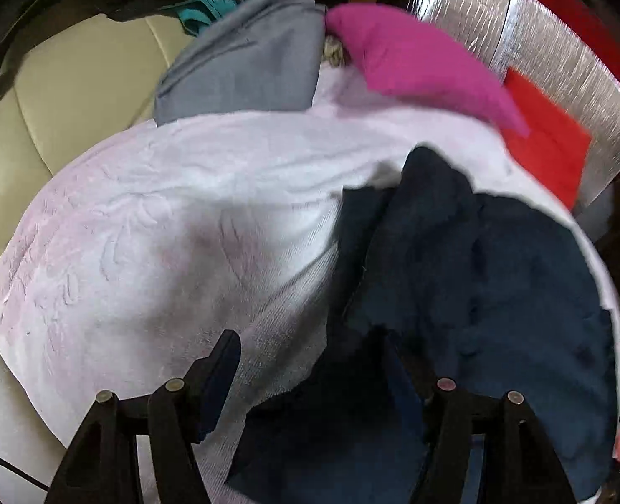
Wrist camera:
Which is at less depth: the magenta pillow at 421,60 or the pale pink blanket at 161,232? The nearer one is the pale pink blanket.
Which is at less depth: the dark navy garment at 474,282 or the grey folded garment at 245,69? The nearer one is the dark navy garment.
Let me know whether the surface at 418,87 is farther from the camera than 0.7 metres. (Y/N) N
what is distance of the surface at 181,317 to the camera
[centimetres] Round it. It's about 15 centimetres away.
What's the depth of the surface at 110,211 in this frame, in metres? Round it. I'd estimate 0.19 metres.
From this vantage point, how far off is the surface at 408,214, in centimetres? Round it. That's 14 centimetres.
